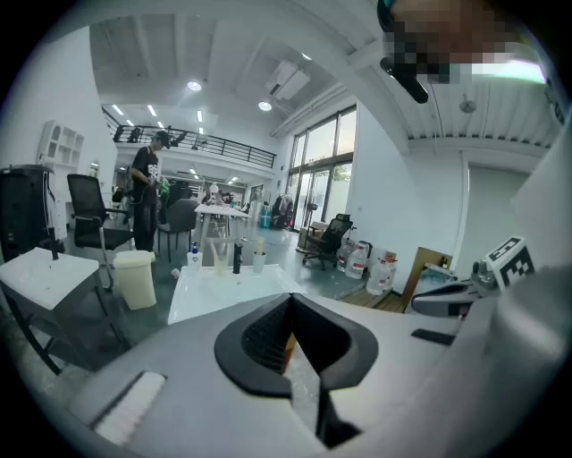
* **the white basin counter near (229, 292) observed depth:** 0.56 m
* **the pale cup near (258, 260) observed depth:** 0.76 m
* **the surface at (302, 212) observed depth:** 4.89 m
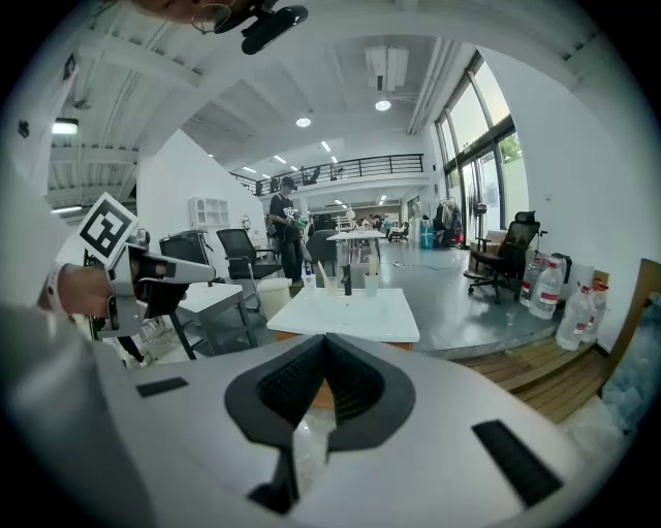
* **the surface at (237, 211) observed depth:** 4.08 m
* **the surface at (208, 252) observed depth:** 2.19 m
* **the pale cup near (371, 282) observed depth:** 0.78 m
